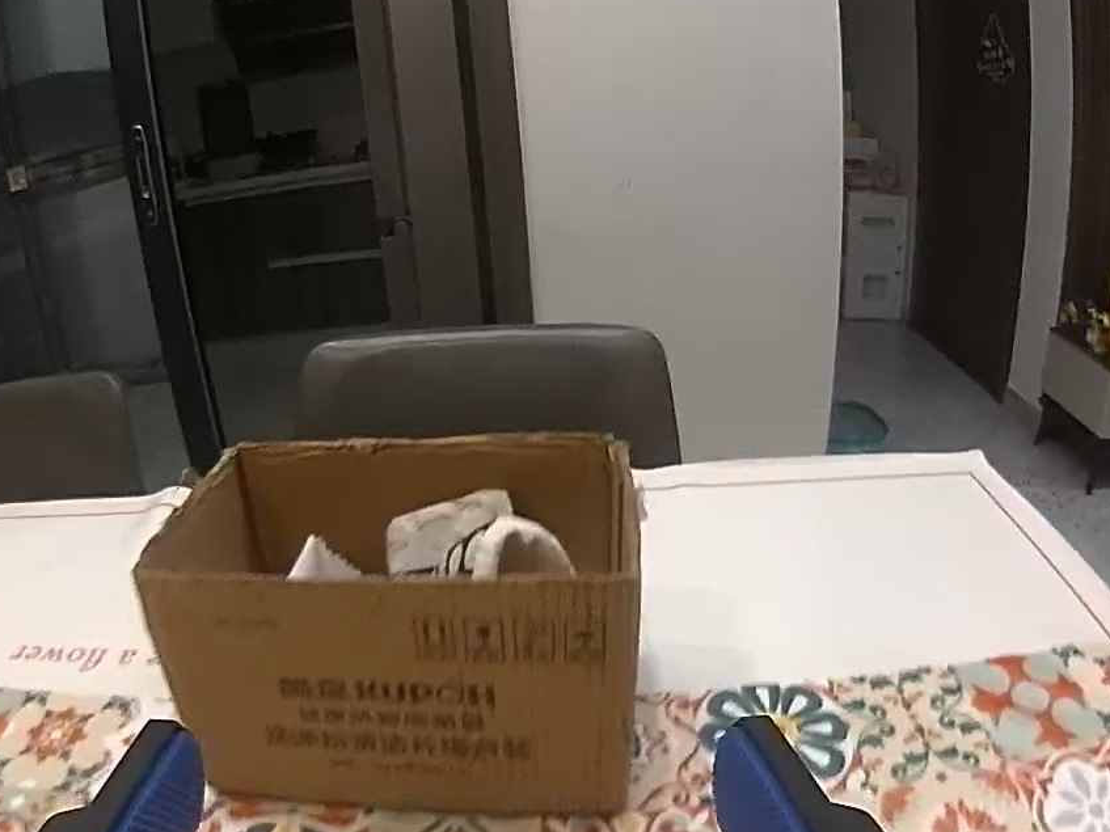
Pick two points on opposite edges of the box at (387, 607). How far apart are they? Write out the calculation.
Actual size ≈ 20.7 cm
Edge pixels: (387, 440), (387, 806)
Size in pixels = 806 − 440 = 366 px
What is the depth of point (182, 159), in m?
3.491
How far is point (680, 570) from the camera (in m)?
0.585
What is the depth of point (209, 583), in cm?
35.2
